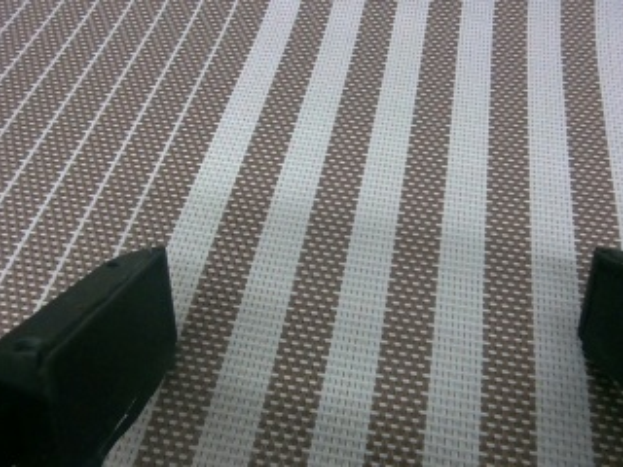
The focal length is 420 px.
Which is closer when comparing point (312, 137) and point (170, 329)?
point (170, 329)

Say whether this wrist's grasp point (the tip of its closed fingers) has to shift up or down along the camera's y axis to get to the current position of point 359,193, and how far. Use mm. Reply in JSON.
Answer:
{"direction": "up", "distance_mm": 19}

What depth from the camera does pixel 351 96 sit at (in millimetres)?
132

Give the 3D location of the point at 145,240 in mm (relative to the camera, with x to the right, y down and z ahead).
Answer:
(-43, 2, 112)

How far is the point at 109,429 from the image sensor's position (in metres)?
0.066

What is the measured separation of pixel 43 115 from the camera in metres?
0.135

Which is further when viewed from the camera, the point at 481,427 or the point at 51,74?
the point at 51,74

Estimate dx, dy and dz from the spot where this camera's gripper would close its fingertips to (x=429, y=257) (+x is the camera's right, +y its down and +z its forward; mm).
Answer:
(14, -2, -6)

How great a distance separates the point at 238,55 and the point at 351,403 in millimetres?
115

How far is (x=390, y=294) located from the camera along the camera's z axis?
101 millimetres

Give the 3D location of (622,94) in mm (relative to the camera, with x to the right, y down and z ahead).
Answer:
(99, -44, 127)

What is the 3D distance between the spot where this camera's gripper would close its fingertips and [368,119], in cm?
4.6

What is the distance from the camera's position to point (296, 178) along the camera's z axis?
0.119 m

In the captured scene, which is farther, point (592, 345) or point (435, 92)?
point (435, 92)

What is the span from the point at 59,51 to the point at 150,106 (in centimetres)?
4.4

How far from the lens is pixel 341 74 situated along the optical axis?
0.137m

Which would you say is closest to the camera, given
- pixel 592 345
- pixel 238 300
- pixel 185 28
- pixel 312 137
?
pixel 592 345

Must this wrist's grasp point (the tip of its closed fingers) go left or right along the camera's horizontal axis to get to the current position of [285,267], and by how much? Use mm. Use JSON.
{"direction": "left", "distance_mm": 22}

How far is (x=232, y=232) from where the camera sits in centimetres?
11.2

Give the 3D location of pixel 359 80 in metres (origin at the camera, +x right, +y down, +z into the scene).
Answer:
(0.015, -0.049, 0.135)

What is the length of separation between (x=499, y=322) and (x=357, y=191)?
4.9 cm

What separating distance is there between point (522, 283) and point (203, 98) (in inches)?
4.23

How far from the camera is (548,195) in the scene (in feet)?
0.367

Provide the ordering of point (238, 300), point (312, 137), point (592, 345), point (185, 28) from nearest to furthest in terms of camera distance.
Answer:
point (592, 345) → point (238, 300) → point (312, 137) → point (185, 28)

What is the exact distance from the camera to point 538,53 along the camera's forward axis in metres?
0.137

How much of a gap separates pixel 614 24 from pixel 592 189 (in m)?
0.075

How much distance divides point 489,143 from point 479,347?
2.39 inches
